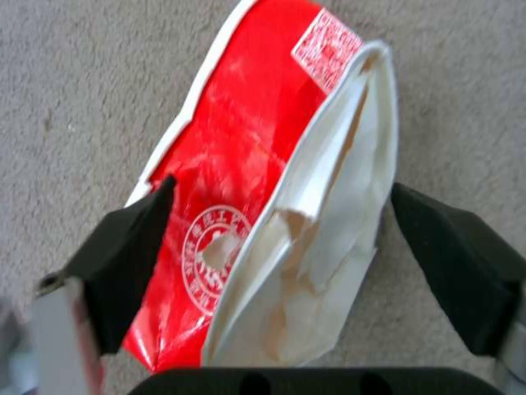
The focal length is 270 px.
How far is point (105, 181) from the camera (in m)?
0.150
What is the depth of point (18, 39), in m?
0.172
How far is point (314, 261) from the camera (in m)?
0.106
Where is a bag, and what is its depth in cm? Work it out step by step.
Location: (269, 91)
Edge pixels: (153, 153), (373, 247)
Size in the image = sqrt((373 - 153)^2 + (247 - 153)^2) = 239 px
Real size ≈ 10.7 cm
Depth = focal length * real size / size in the image = 270 * 10.7 / 239 = 12.1 cm
